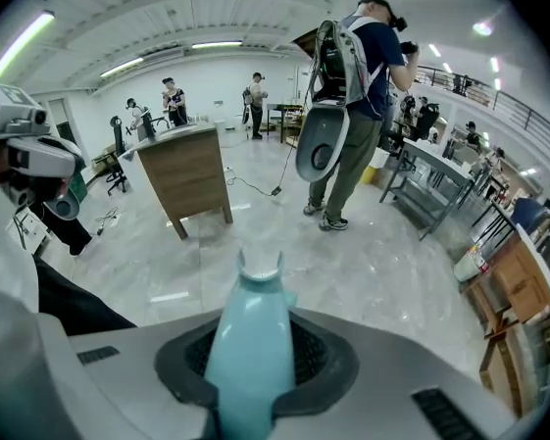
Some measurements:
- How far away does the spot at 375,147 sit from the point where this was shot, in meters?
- About 0.773 meters from the camera.
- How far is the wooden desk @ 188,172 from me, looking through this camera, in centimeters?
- I'd estimate 81.1 centimeters.
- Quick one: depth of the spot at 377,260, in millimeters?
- 1020 millimeters from the camera.
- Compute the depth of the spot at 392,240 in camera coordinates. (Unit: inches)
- Maybe 46.5 inches.
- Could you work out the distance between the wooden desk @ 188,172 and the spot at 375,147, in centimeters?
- Roughly 113.0 centimeters.
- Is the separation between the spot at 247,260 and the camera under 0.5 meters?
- No.
